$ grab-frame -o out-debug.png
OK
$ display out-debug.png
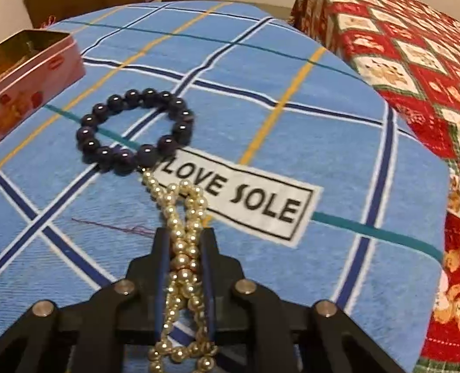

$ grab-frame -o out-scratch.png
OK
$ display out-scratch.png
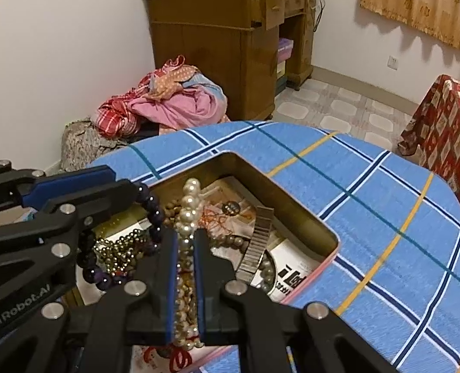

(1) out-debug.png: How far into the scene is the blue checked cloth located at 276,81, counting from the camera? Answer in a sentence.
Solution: Along the camera's viewing axis, the blue checked cloth located at 276,81 is 0.200 m out.
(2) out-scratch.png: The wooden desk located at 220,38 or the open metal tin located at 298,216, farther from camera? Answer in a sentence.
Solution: For the wooden desk located at 220,38 versus the open metal tin located at 298,216, the deeper object is the wooden desk.
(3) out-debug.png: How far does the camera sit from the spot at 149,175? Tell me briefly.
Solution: The spot at 149,175 is at a depth of 0.150 m.
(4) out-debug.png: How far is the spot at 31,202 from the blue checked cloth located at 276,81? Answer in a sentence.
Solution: The direct distance between the spot at 31,202 and the blue checked cloth located at 276,81 works out to 0.201 m.
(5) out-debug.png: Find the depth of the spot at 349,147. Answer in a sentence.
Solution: Relative to the camera, the spot at 349,147 sits at a depth of 0.148 m.
